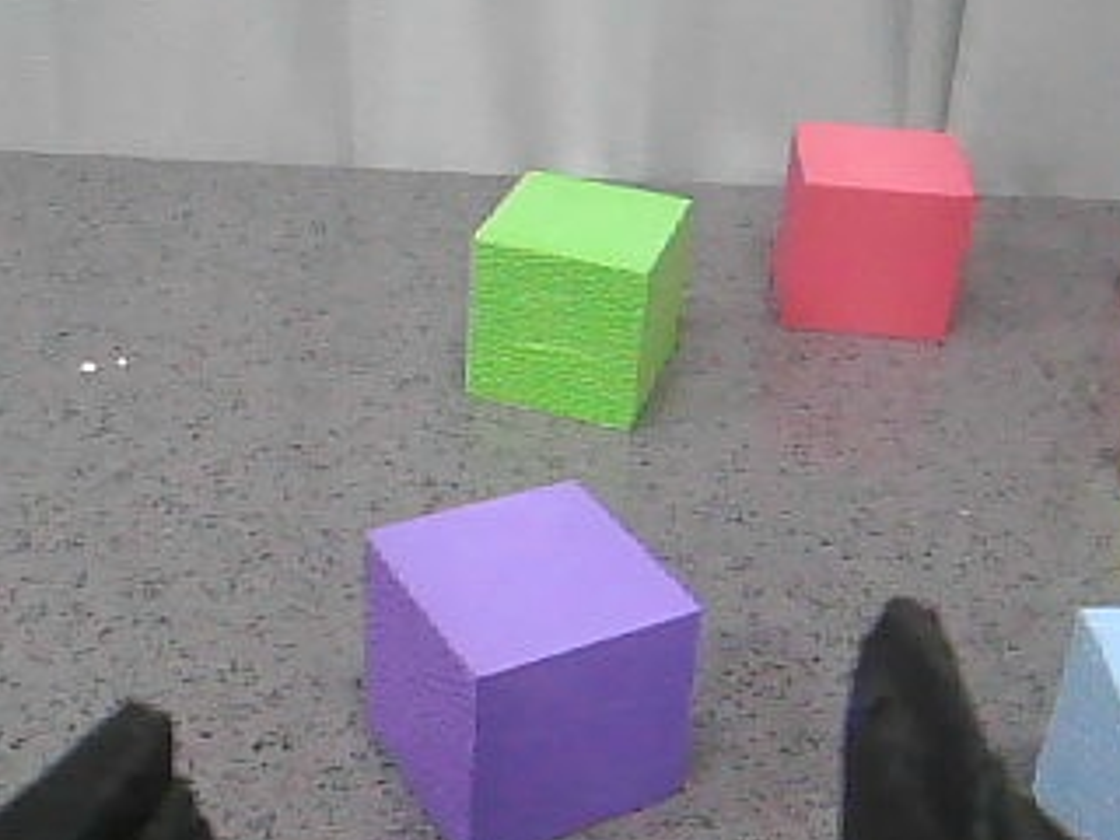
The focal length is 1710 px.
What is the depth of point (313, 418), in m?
0.570
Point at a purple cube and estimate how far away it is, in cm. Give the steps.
Pixel: (526, 666)
Endpoints: (494, 501), (576, 831)
Span in the image = √((576 - 494)² + (831 - 501)²) = 340 px
True span ≈ 8.2 cm
Distance from the camera = focal length × true span / span in the image = 1710 × 8.2 / 340 = 41.2 cm
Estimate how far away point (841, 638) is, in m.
0.486
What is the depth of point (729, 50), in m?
0.729
